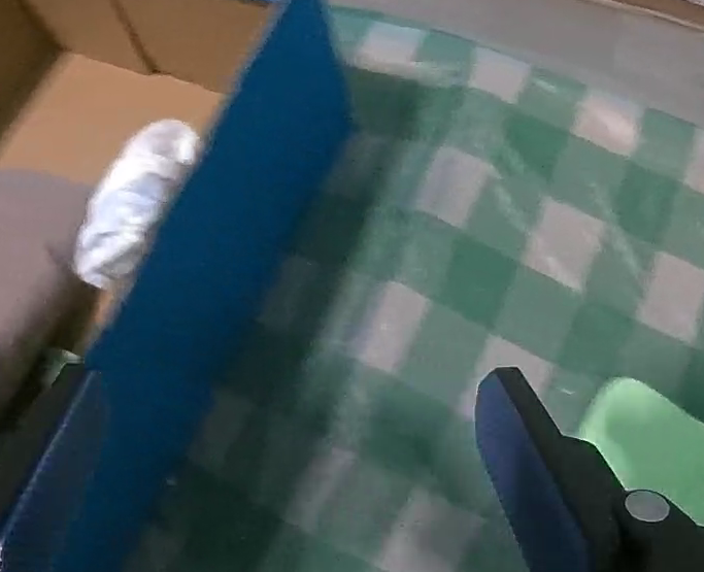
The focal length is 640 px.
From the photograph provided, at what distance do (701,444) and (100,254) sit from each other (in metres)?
0.277

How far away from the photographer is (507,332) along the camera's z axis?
266 mm

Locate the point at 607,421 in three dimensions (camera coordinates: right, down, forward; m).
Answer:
(0.110, 0.060, 0.255)

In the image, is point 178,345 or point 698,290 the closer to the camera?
point 178,345

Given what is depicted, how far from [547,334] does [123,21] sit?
0.867 ft

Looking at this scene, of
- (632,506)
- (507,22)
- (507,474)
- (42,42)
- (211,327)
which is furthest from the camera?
(507,22)

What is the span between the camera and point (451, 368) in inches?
10.24

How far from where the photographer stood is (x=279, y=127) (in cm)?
23.4

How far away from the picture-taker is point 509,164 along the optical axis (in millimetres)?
284

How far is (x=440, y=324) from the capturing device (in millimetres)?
264

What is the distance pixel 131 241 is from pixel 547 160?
191 millimetres

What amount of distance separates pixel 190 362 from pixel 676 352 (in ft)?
0.690

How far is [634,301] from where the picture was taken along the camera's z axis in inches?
10.59

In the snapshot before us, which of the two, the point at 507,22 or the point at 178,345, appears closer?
the point at 178,345

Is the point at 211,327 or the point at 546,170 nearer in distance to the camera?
the point at 211,327

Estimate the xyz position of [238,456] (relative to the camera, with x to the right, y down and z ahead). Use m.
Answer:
(-0.047, 0.073, 0.262)

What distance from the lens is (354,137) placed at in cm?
31.2

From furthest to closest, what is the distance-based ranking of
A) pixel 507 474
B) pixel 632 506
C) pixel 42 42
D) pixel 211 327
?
pixel 42 42 > pixel 211 327 > pixel 507 474 > pixel 632 506

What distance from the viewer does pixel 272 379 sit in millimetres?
273

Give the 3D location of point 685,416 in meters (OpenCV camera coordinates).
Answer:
(0.150, 0.062, 0.254)

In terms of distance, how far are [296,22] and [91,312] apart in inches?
6.87

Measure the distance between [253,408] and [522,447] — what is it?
0.189 metres

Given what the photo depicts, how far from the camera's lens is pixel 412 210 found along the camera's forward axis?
0.279 m
